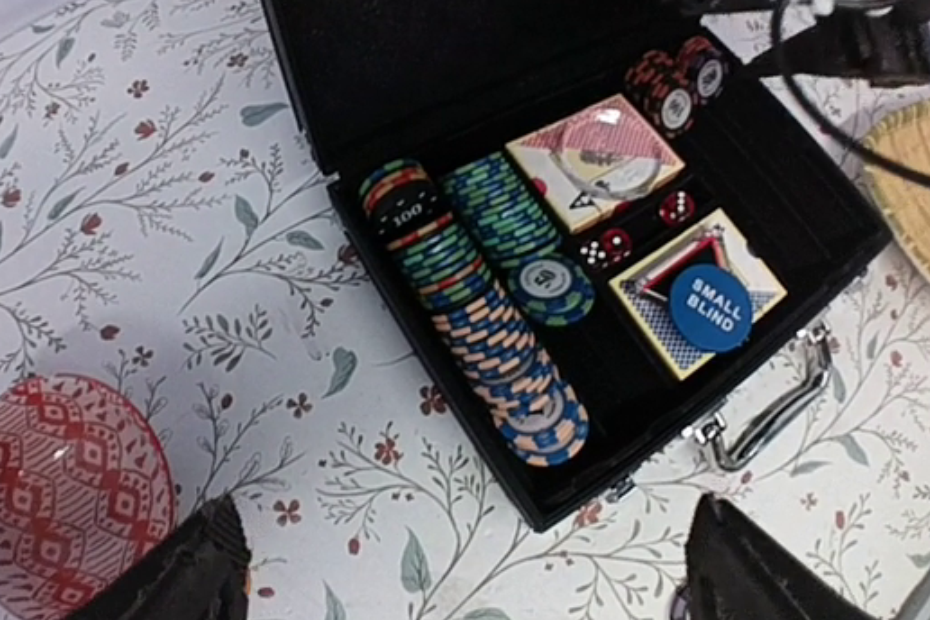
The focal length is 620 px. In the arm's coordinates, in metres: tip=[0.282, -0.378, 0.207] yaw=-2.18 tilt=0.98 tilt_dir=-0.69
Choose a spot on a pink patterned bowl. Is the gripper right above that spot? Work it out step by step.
Pink patterned bowl: at (63, 476)
Spot straight below the gripper: (420, 544)
Error right in the picture ≈ -0.182 m
Error up in the picture ≈ 0.013 m
Picture right, in the arm's axes = (cos(yaw), sin(yaw)) = (cos(-2.18), sin(-2.18)) = (-0.572, -0.820)
Picture up, in the arm's axes = (-sin(yaw), cos(yaw)) = (0.820, -0.572)
Move = error right * picture right + error up * picture up = -0.182 * (-0.572, -0.820) + 0.013 * (0.820, -0.572) = (0.115, 0.142) m
New position = tip + move = (0.282, -0.378) + (0.115, 0.142) = (0.397, -0.236) m
Distance to move = sqrt(0.115^2 + 0.142^2) = 0.183 m
Lined up (within 0.02 m)? 0.183 >= 0.02, so no
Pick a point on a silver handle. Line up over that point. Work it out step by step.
Silver handle: at (784, 410)
Spot straight below the gripper: (420, 544)
Error right in the picture ≈ 0.202 m
Error up in the picture ≈ 0.062 m
Picture right, in the arm's axes = (cos(yaw), sin(yaw)) = (cos(-2.18), sin(-2.18)) = (-0.572, -0.820)
Picture up, in the arm's axes = (-sin(yaw), cos(yaw)) = (0.820, -0.572)
Move = error right * picture right + error up * picture up = 0.202 * (-0.572, -0.820) + 0.062 * (0.820, -0.572) = (-0.065, -0.201) m
New position = tip + move = (0.282, -0.378) + (-0.065, -0.201) = (0.217, -0.579) m
Distance to move = sqrt((-0.065)^2 + (-0.201)^2) = 0.211 m
Lined up to begin with (within 0.02 m)? 0.211 >= 0.02, so no
